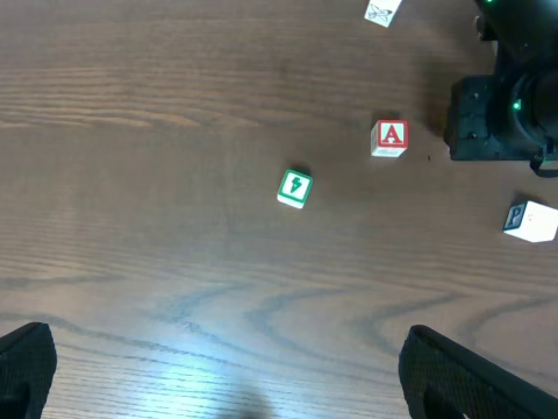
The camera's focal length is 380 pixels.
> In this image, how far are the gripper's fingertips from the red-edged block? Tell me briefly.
From the fingertips, the distance to the red-edged block comes to 35.7 cm.
